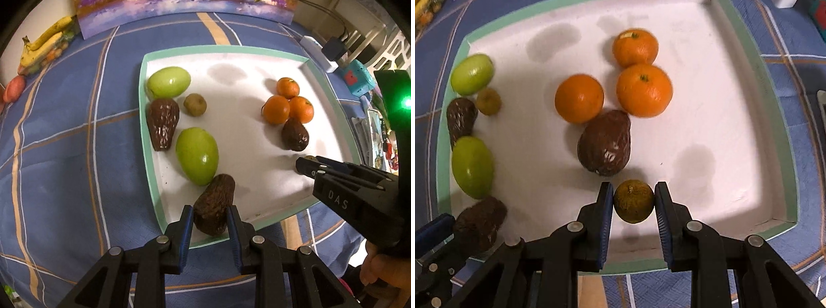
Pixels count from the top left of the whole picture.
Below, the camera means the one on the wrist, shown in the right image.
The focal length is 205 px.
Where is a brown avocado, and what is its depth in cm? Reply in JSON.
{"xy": [605, 148], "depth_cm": 12.0}
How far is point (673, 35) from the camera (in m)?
0.170
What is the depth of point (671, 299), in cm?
11.6
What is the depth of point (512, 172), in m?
0.148
